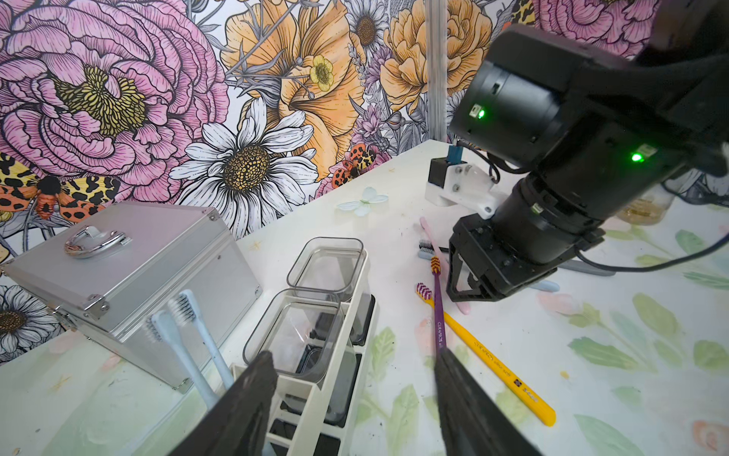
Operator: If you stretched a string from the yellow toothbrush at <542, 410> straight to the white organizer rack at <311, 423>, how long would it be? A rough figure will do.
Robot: ~210 mm
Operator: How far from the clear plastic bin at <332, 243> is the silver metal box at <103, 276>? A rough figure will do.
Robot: ~242 mm
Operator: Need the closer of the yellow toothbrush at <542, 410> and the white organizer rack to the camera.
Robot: the white organizer rack
